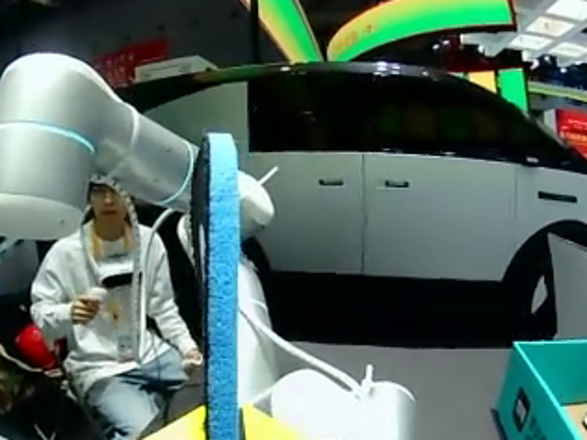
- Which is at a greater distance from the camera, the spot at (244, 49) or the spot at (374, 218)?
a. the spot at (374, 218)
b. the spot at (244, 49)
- b. the spot at (244, 49)
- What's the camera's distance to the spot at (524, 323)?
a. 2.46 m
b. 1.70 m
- a. 2.46 m
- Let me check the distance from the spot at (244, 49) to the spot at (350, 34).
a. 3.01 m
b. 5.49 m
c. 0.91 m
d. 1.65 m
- d. 1.65 m
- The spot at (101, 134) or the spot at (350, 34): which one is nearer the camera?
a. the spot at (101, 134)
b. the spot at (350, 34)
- a. the spot at (101, 134)
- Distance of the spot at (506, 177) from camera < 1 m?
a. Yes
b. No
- b. No
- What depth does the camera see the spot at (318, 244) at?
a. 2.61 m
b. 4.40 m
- a. 2.61 m
